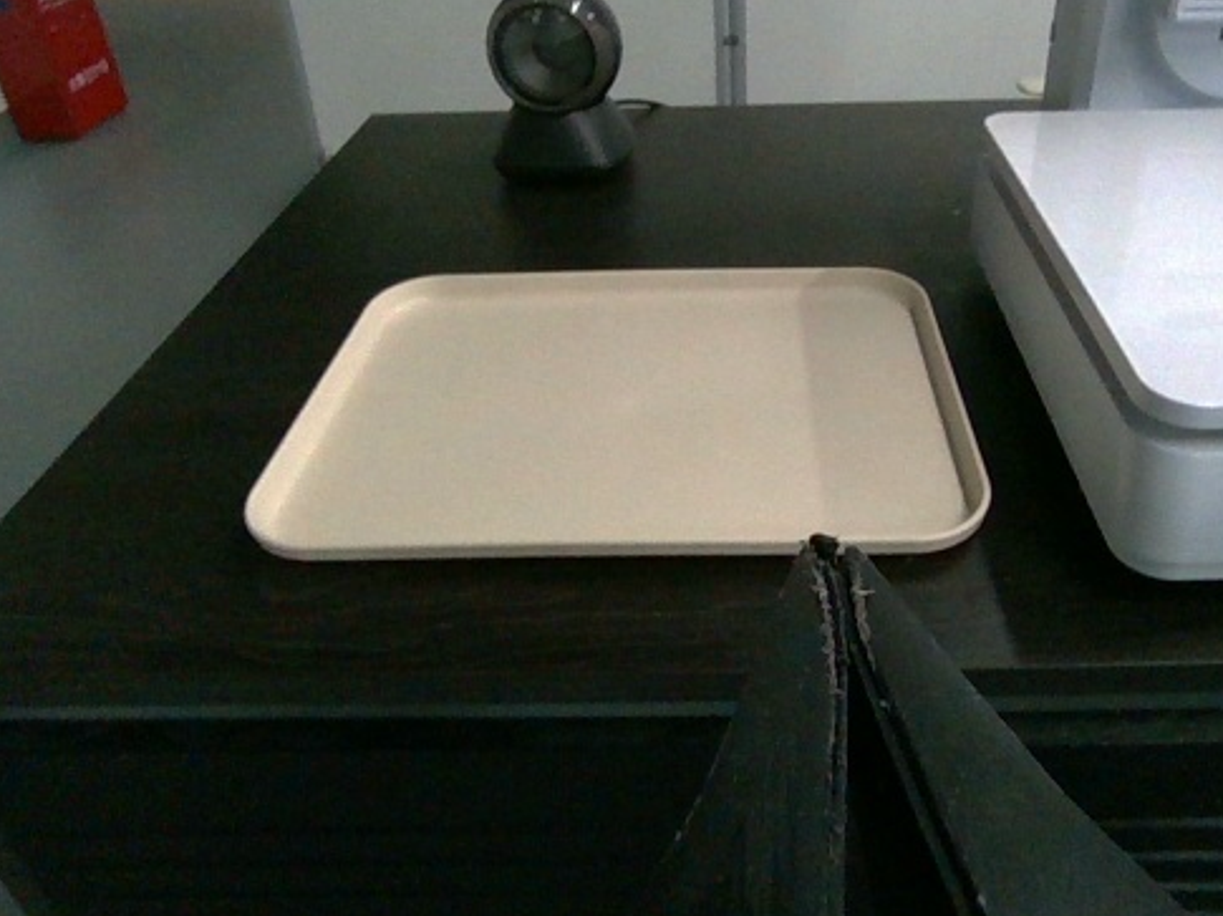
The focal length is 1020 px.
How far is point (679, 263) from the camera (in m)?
0.606
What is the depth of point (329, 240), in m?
0.645
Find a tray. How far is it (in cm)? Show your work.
Pixel: (571, 412)
Opposite edges: (299, 418), (963, 409)
Apparent size = sqrt((963 - 299)**2 + (418 - 409)**2) = 664 px
Real size ~ 30.1 cm
Depth = focal length * real size / apparent size = 1020 * 30.1 / 664 = 46.2 cm
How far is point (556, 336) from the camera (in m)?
0.537
